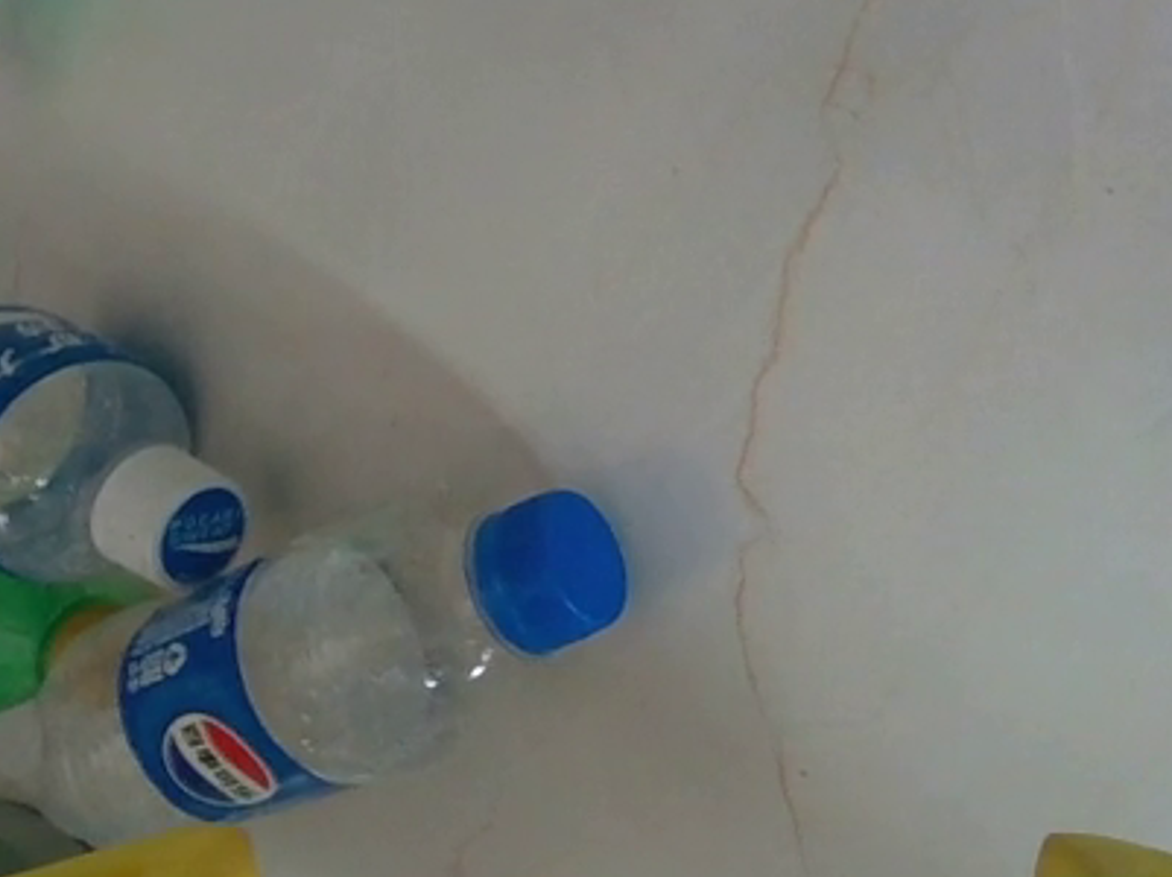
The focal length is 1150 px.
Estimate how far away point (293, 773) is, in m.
0.243
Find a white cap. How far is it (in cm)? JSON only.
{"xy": [162, 518], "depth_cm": 26.4}
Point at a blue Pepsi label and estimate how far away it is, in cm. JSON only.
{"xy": [203, 741], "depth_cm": 24.5}
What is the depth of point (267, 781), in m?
0.247
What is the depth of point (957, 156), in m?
0.193
